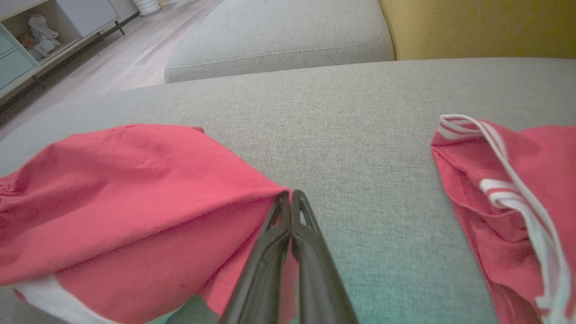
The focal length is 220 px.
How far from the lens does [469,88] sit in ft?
0.751

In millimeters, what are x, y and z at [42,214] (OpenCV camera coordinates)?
(-176, 25, 150)

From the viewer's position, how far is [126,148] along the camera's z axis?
0.157 meters

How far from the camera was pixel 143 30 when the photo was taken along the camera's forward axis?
220.1 centimetres

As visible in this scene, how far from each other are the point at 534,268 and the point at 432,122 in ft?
0.445

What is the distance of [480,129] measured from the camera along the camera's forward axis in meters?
0.133

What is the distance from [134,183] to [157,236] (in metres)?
0.054

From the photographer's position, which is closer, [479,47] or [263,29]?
[479,47]

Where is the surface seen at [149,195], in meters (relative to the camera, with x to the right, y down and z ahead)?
(-0.087, 0.010, 0.137)

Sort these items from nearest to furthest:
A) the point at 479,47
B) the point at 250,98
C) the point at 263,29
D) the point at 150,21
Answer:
the point at 250,98 → the point at 479,47 → the point at 263,29 → the point at 150,21

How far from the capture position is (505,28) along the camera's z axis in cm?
31.8

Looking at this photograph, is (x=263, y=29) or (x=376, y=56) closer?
(x=376, y=56)

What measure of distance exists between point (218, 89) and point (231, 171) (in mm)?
235

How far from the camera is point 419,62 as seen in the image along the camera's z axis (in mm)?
283

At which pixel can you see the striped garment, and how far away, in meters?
[495, 202], 0.124 meters

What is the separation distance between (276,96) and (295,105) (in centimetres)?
3.9

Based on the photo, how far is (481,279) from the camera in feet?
0.404

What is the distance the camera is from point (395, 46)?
0.468m

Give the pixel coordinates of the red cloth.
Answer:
[134,188]
